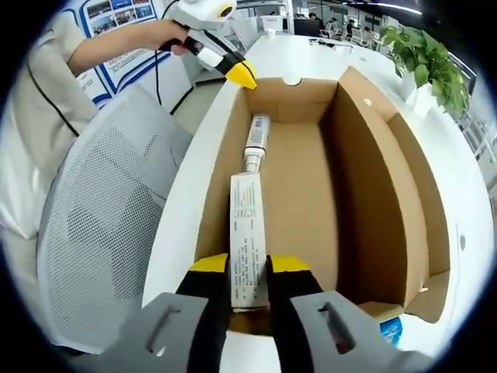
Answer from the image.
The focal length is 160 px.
(1) In inches, what is the displacement from the camera's optical center to the small bottle? Use the axes x right, y down, z forward.
Solution: (0.3, -1.6, 8.3)
